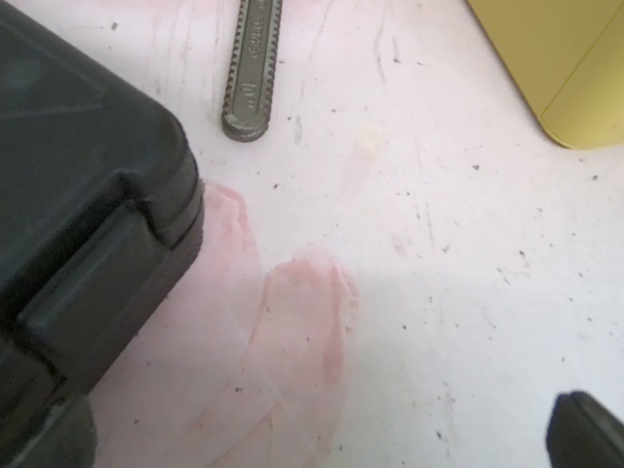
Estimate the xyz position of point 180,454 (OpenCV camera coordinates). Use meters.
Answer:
(-0.035, 0.054, 0.143)

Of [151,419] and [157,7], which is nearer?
[151,419]

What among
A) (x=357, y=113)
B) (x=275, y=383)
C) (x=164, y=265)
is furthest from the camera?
(x=357, y=113)

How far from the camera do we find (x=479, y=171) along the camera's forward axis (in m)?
0.191

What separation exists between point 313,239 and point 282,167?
0.029 meters

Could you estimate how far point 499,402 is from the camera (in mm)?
157

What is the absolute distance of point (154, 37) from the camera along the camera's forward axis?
20.2 cm

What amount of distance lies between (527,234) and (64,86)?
0.159 meters

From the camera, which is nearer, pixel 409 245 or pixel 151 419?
pixel 151 419

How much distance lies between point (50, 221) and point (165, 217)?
0.086 feet

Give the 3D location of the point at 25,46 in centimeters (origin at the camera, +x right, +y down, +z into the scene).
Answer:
(-6.9, -4.2, 11.2)

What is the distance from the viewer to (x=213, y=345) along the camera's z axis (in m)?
0.155

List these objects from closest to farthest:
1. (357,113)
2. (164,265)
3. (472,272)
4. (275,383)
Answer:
(164,265)
(275,383)
(472,272)
(357,113)

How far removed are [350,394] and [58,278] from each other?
89mm

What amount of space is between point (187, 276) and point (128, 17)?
117 millimetres

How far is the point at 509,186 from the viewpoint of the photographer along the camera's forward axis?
0.190m

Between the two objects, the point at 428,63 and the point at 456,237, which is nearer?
the point at 456,237

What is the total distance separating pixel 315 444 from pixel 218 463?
0.027m

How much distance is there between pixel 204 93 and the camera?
0.192 metres

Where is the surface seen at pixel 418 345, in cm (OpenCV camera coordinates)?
(3.4, 3.2, 16.2)

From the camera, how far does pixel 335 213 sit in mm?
177

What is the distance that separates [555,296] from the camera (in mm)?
173

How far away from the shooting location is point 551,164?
197 millimetres
